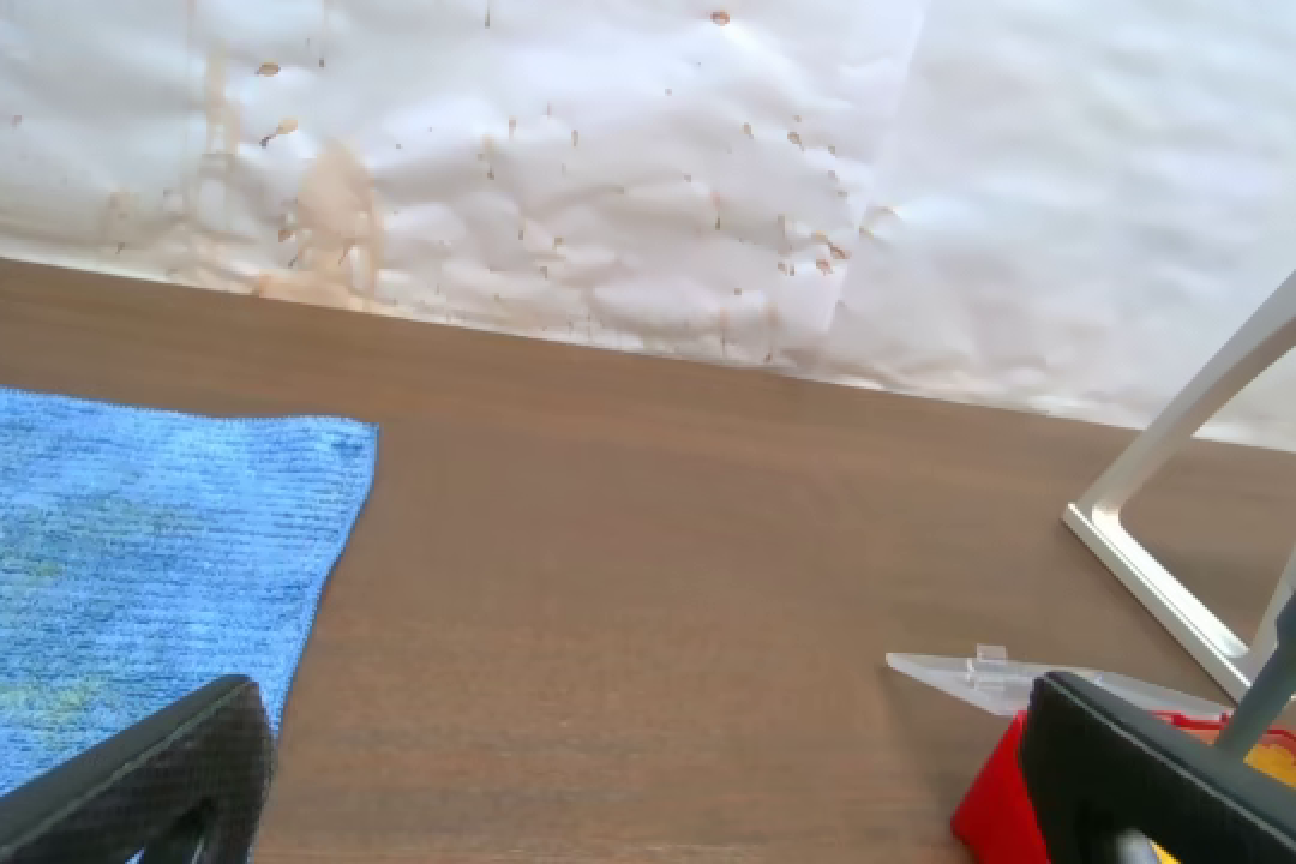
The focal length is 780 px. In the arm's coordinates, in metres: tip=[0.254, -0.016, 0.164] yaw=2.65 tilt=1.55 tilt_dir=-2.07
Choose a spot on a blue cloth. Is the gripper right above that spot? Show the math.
Blue cloth: pixel (111, 536)
Spot straight below the gripper: below the picture
Offset right in the picture: about -0.206 m
Offset up in the picture: about 0.192 m
Picture right, in the arm's axes = (cos(yaw), sin(yaw)) = (cos(2.65), sin(2.65)) = (-0.882, 0.472)
Picture up, in the arm's axes = (-sin(yaw), cos(yaw)) = (-0.472, -0.882)
Move = offset right * picture right + offset up * picture up = -0.206 * (-0.882, 0.472) + 0.192 * (-0.472, -0.882) = (0.091, -0.267) m
Goal = tip + move = (0.254, -0.016) + (0.091, -0.267) = (0.345, -0.283) m
Distance to move = sqrt(0.091^2 + (-0.267)^2) = 0.282 m
Lined up (within 0.02 m)? 0.282 >= 0.02, so no
